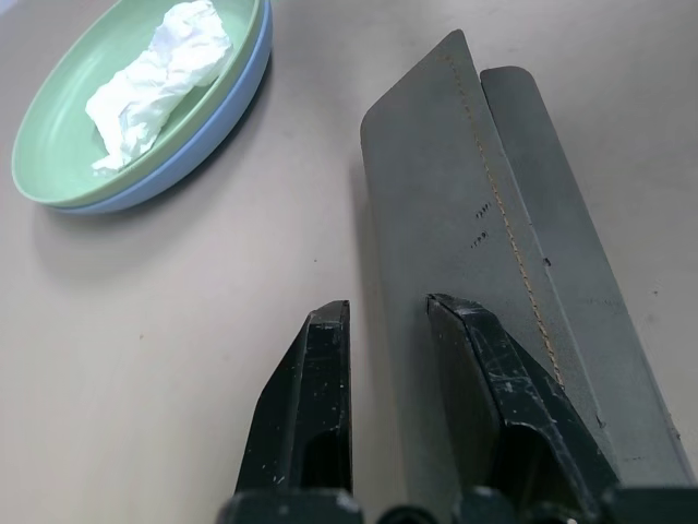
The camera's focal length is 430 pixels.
At what distance from the camera does point (584, 384) appear?
Answer:
3 in.
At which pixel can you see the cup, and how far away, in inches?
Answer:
I can't spot any cup.
From this vantage point, how far off is point (587, 38)?
Answer:
6 in.
Where in the image can you see a crumpled tissue?
Answer:
(161, 80)
